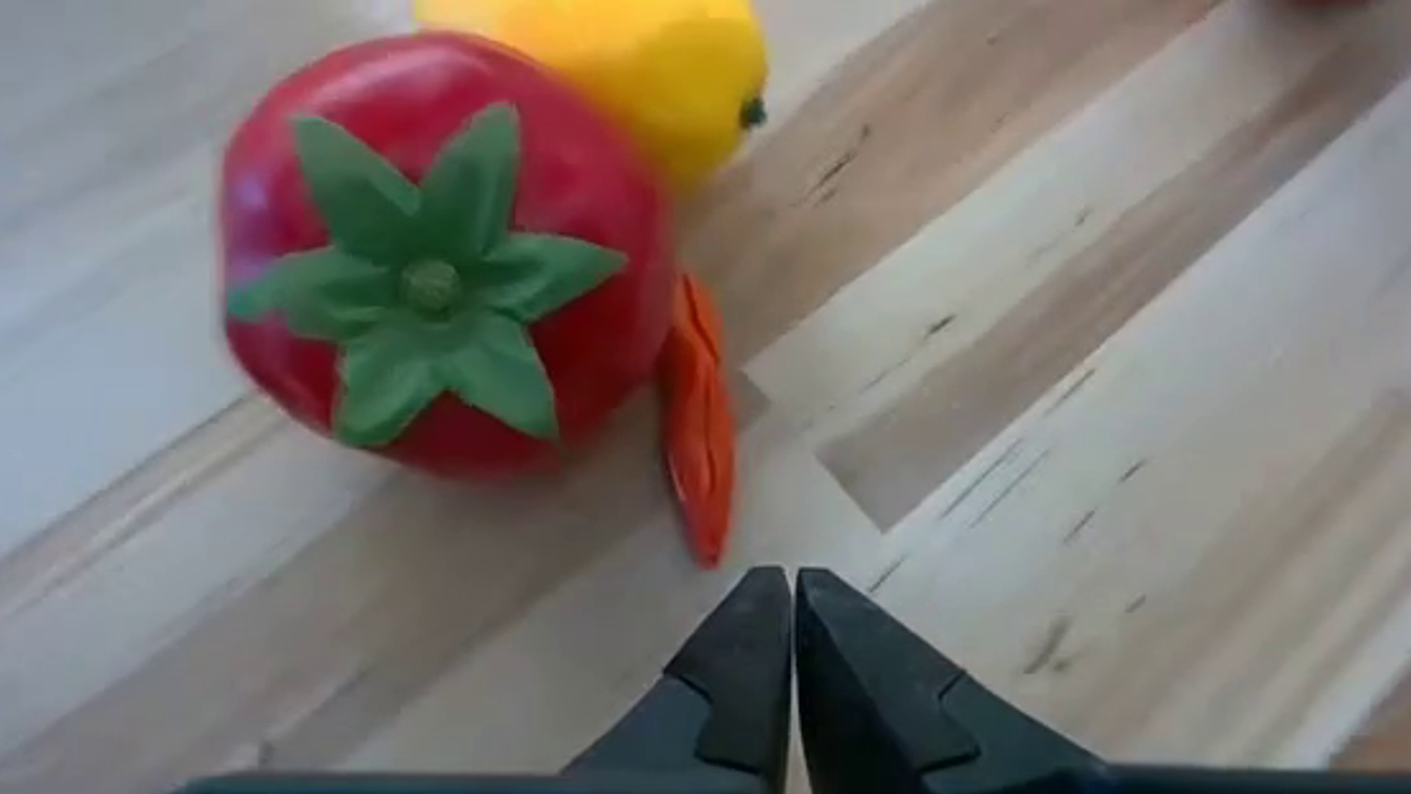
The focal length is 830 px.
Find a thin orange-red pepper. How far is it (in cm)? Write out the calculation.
Position in the image: (697, 442)
Edges: (694, 281), (705, 564)
Apparent size = √((705 − 694)² + (564 − 281)²) = 283 px
Actual size ≈ 5.5 cm
Depth = focal length × actual size / apparent size = 830 × 5.5 / 283 = 16.1 cm
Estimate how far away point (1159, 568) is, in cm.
16.2
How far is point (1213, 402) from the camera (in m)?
0.173
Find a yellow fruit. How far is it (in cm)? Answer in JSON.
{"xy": [662, 59], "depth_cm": 13.6}
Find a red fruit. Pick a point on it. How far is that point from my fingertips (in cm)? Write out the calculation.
Where the fingertips would meet: at (798, 611), depth ≈ 11.0 cm
Red fruit: at (386, 328), depth ≈ 10.3 cm
Forward = object depth − fingertip depth = 10.3 − 11.0 = -0.7 cm
Right of the fingertips ≈ -5.2 cm
Down from the fingertips ≈ -3.6 cm
Total distance = √(forward² + right² + down²) = √((-0.7)² + (-5.2)² + (-3.6)²) = 6.4 cm
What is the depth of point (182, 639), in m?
0.144
